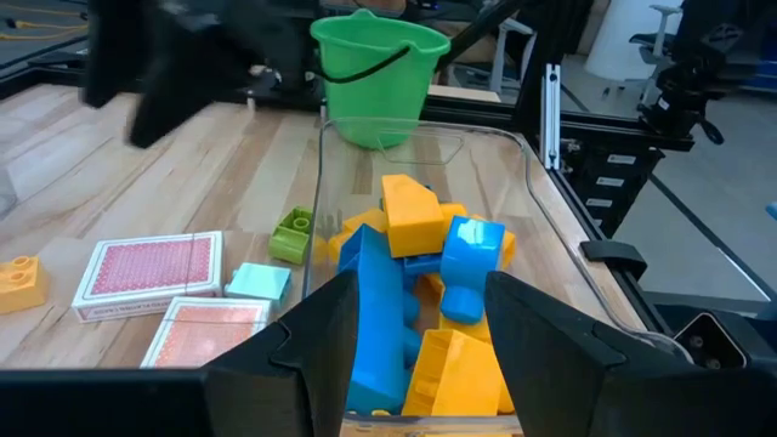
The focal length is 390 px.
From the jaws, the blue brick at <474, 242> is off to the right as seen in the photo.
To come in line with the gripper, the yellow brick at <22, 273> has to travel across the image to the right.
If the yellow brick at <22, 273> were picked up and set down at the pink-backed card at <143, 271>, it would have traveled across the image to the right.
